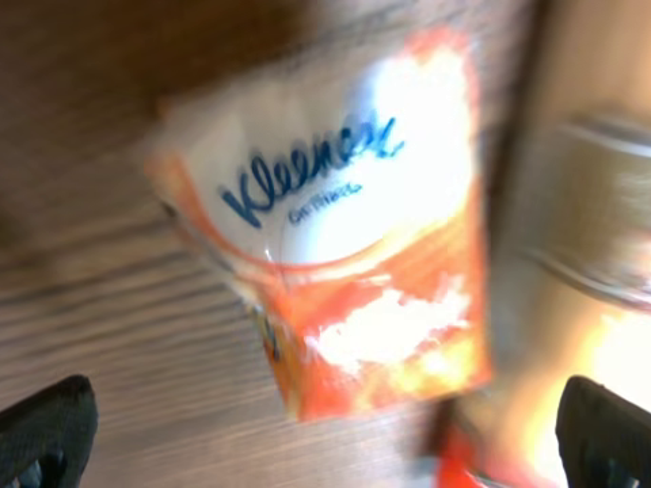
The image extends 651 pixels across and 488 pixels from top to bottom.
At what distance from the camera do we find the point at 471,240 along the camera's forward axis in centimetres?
8.7

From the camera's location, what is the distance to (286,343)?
9.3cm

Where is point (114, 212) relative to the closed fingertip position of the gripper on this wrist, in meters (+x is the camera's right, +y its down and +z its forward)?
(-0.048, -0.042, 0.009)

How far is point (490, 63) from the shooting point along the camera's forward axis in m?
0.097

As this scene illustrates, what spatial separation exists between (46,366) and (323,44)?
0.118m

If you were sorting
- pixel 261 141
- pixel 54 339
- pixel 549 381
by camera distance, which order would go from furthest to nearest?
1. pixel 549 381
2. pixel 54 339
3. pixel 261 141

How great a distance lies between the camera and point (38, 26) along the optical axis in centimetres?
8.1

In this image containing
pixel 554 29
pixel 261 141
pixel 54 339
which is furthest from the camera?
pixel 54 339

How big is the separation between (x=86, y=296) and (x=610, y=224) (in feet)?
0.479

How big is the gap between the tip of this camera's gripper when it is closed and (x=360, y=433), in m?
0.081

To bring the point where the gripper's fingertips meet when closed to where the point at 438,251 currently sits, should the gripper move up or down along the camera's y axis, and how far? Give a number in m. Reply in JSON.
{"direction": "up", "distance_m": 0.033}

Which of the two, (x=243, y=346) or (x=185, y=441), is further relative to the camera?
(x=185, y=441)

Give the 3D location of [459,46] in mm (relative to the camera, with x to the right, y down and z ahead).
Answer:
(28, -42, 94)

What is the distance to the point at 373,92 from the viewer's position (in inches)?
2.71

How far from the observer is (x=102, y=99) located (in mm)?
90

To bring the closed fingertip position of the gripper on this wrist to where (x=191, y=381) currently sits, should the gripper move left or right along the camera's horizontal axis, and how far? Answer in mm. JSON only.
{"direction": "left", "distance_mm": 40}

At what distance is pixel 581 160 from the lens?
113 millimetres

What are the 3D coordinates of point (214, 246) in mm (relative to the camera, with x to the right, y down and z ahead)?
(-20, 0, 80)

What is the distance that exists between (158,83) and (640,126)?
115 millimetres

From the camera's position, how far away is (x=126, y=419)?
5.69 inches

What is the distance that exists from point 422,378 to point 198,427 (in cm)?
8.8

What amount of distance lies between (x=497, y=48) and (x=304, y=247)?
62 mm

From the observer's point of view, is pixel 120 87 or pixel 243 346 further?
pixel 243 346

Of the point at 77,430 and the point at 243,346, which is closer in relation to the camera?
the point at 77,430

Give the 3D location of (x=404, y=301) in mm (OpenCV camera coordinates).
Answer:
(16, 12, 90)

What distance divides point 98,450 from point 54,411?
87 mm

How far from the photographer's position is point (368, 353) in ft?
0.316
